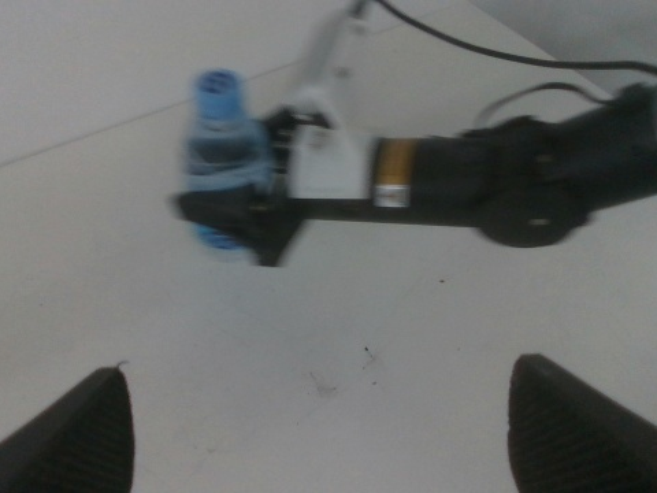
The estimated depth of the surface at x=617, y=267 from the camera is 57.8 centimetres.
The scene depth at the surface at x=289, y=112 is 36.2 centimetres.
Measured from the camera, the surface at x=585, y=301 is 55.1 centimetres away.
The scene depth at the surface at x=342, y=315 is 52.2 centimetres.
A straight line from the surface at x=342, y=315 to the surface at x=617, y=267 would be 26.1 centimetres long.
Relative to the camera, the surface at x=123, y=367 sits at a depth of 47.6 centimetres.
